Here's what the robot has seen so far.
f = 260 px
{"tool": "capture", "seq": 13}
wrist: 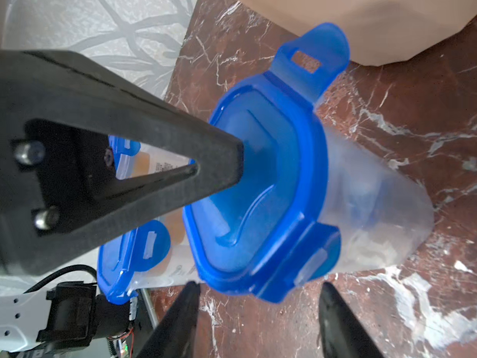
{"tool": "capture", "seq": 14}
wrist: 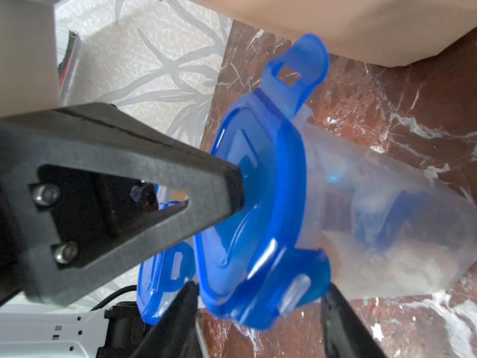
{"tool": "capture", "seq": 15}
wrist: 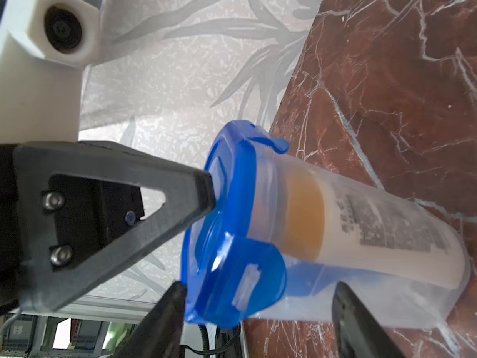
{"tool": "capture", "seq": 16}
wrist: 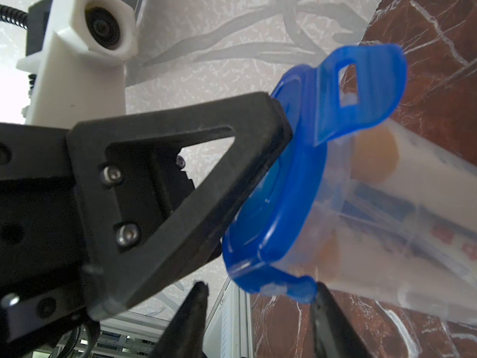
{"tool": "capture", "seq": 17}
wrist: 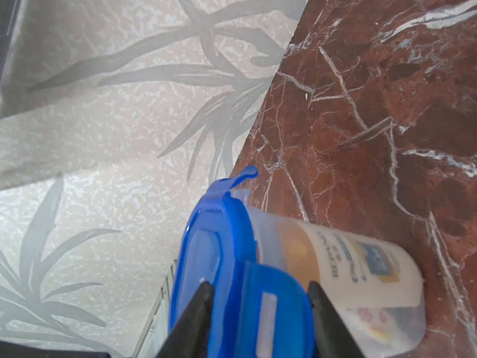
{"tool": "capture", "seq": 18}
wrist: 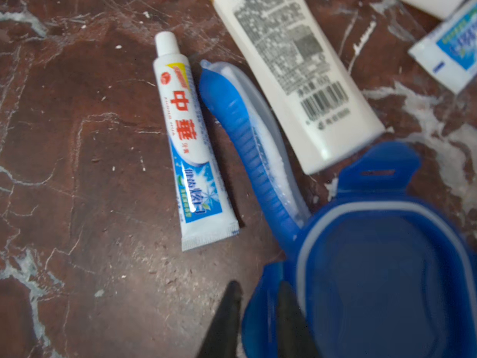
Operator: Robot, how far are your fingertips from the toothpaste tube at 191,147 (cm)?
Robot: about 6.8 cm
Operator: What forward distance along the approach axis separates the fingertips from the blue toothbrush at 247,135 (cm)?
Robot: about 5.3 cm
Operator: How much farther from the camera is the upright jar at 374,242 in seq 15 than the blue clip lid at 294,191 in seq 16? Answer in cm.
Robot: 4.1 cm
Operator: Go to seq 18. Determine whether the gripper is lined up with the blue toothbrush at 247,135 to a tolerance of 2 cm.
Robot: nope
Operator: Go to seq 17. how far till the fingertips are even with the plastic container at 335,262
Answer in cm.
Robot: about 3.1 cm
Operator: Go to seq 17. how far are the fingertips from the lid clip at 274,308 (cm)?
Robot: about 1.8 cm
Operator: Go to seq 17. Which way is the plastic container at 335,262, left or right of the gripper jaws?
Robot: right
